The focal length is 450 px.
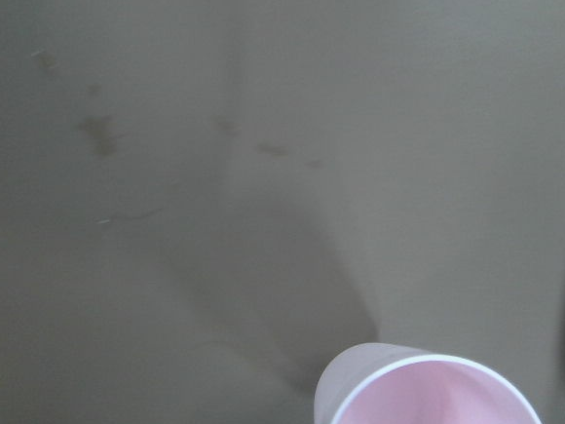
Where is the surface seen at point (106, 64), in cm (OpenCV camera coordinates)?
(-9.6, -8.0, 24.9)

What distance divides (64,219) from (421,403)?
0.713ft

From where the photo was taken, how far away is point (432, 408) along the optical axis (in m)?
0.239

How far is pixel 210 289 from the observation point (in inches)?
10.13

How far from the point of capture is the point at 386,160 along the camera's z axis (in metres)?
0.268

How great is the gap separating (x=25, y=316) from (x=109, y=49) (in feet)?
0.499

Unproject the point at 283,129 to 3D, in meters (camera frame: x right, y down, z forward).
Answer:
(0.001, -0.047, 0.261)

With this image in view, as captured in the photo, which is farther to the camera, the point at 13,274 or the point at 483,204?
the point at 483,204

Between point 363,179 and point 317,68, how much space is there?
7.0 centimetres

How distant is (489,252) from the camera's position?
0.904ft

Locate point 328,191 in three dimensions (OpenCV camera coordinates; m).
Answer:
(0.027, -0.012, 0.264)

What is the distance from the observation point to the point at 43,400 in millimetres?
248

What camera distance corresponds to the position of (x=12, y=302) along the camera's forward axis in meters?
0.246

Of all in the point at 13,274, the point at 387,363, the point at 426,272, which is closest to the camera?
the point at 387,363

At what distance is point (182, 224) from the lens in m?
0.255

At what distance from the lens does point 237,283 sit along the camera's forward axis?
0.259m

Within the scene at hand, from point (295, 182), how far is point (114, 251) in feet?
0.355

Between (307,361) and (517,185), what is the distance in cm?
16.7

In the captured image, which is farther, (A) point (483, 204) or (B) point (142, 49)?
(A) point (483, 204)

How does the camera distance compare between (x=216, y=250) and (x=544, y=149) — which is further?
(x=544, y=149)

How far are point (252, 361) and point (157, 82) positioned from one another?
0.166m

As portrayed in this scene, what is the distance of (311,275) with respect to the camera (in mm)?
264

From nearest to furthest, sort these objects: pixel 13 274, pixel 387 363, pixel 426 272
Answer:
pixel 387 363 → pixel 13 274 → pixel 426 272
